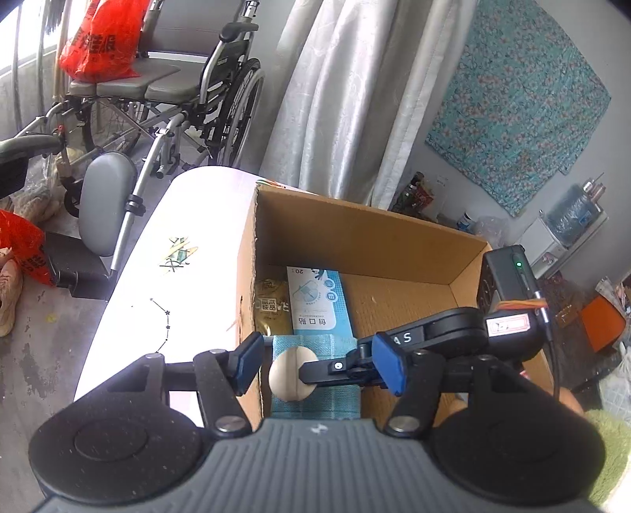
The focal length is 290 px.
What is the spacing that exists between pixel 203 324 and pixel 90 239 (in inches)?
18.50

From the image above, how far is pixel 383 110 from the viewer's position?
2.356 ft

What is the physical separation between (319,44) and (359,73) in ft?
0.49

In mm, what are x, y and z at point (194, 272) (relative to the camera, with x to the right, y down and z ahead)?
(-152, 5, 340)

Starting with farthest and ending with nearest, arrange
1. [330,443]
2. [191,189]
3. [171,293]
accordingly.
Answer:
[191,189] > [171,293] > [330,443]

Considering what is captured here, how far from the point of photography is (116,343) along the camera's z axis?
0.26 m

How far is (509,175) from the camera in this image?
58.67 inches

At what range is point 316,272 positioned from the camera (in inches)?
15.01

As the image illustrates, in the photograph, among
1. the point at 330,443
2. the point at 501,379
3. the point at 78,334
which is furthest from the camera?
the point at 78,334

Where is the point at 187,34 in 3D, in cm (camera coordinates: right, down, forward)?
(-50.7, -90.5, 78.1)

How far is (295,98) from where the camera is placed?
0.79 m

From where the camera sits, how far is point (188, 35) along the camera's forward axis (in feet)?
2.58

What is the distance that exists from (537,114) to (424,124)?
109.8 centimetres

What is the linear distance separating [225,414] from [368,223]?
32.6cm

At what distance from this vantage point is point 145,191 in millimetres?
607

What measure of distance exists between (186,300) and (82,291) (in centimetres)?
31.4

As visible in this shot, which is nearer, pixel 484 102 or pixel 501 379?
pixel 501 379

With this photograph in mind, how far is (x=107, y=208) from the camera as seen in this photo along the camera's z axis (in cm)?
51.1

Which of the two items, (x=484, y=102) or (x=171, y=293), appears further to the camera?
(x=484, y=102)

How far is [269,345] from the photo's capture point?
0.961 feet

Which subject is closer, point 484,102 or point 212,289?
point 212,289

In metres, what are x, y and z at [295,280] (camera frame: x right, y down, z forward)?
(-0.028, 0.014, 0.362)

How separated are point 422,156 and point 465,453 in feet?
5.43
